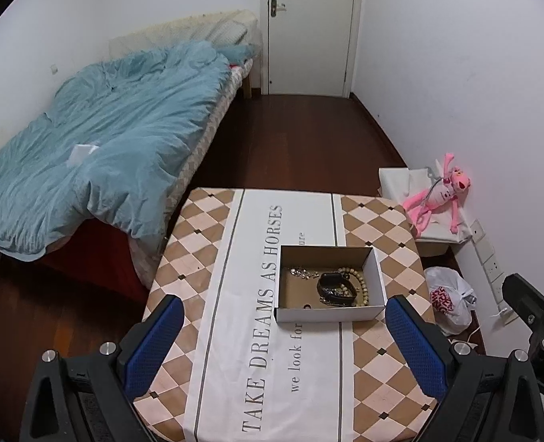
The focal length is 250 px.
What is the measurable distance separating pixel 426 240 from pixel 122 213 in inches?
40.05

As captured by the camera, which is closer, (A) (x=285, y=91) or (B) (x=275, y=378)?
(B) (x=275, y=378)

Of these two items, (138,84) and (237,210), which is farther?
(138,84)

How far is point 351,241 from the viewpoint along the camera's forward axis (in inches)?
20.61

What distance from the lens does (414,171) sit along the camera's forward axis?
104.7 centimetres

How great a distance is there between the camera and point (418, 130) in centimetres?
114.7

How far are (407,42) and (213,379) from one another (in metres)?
1.805

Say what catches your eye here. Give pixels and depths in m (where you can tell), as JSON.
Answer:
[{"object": "beaded bracelet", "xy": [357, 277]}, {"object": "silver chain", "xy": [301, 272]}, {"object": "checked tablecloth", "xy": [210, 233], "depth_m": 0.540}, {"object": "blue duvet", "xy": [102, 145]}, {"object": "black watch", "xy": [331, 283], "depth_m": 0.441}, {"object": "white cardboard box", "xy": [377, 273], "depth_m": 0.390}]

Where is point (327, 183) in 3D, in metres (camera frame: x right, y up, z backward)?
(0.314, 0.217, -1.370)

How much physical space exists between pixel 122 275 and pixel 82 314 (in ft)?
1.728

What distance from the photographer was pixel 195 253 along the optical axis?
505 millimetres

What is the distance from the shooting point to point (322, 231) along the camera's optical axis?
544 mm

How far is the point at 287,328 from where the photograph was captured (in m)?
0.398

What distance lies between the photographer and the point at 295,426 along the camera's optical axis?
281 millimetres

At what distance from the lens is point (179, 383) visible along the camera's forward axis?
12.75 inches

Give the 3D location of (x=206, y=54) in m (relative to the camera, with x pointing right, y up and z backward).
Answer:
(-0.439, 1.081, -1.294)

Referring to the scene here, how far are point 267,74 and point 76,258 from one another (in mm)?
2301

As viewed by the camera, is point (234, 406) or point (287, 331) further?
point (287, 331)
